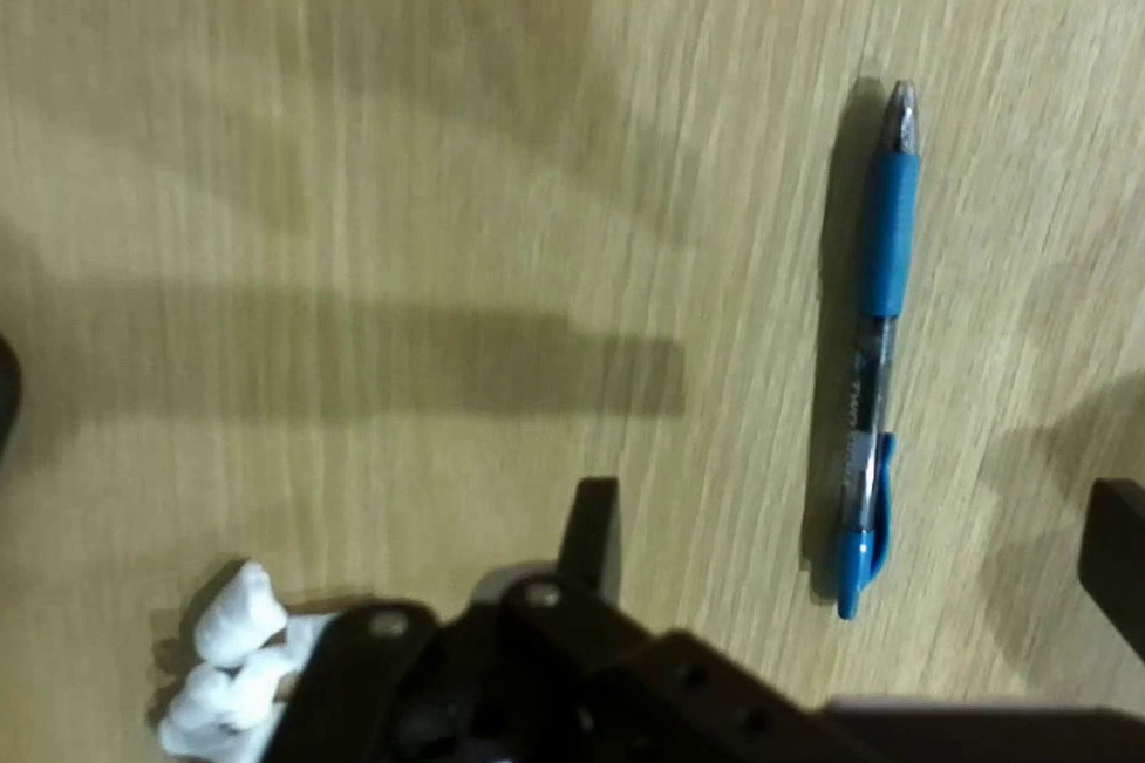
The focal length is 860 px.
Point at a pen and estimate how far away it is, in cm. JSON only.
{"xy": [897, 161], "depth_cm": 19.4}
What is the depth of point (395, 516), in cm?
23.5
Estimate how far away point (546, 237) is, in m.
0.210
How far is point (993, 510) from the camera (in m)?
0.234
